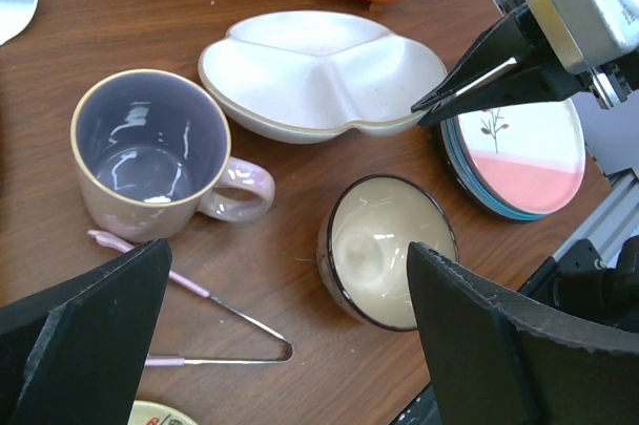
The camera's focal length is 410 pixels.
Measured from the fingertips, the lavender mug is twenty-one centimetres away.
